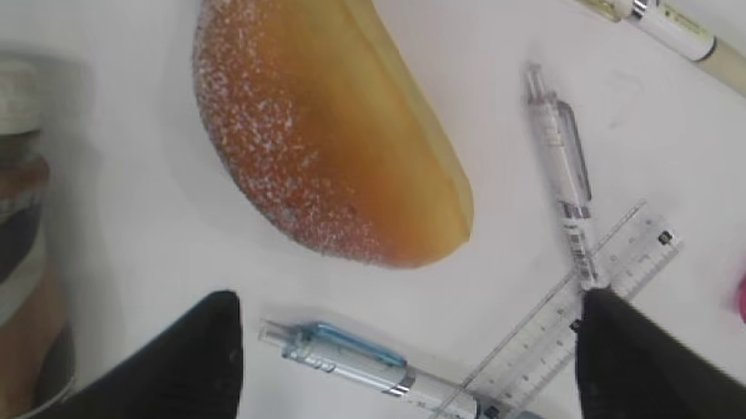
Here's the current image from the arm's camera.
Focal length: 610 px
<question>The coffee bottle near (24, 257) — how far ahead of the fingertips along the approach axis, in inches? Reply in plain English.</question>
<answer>The forward offset of the coffee bottle near (24, 257) from the gripper's fingertips along the tool axis is 2.1 in.</answer>
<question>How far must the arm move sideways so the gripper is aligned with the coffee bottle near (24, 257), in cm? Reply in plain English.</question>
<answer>Measured sideways from the fingers, the position of the coffee bottle near (24, 257) is 10.9 cm to the left.</answer>
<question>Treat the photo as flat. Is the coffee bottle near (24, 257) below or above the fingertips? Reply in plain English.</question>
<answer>The coffee bottle near (24, 257) appears above the fingertips in the photo.</answer>
